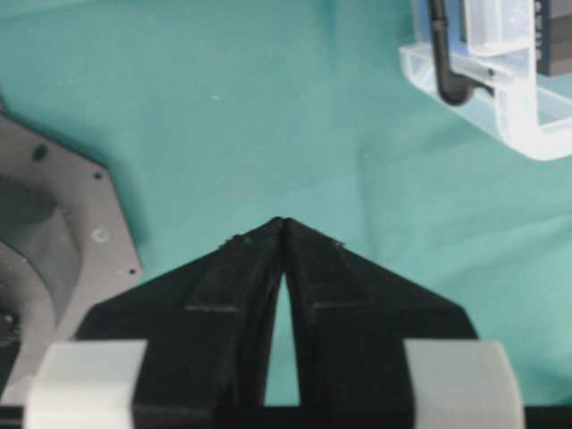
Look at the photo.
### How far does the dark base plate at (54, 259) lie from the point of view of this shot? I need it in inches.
16.1 inches

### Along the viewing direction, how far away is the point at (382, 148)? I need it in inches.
17.3 inches

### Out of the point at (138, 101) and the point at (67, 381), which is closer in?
the point at (67, 381)

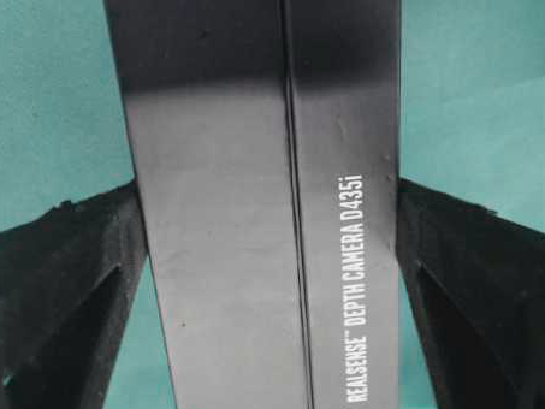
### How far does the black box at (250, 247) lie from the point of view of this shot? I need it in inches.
6.0 inches

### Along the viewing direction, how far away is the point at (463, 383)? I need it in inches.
5.0 inches

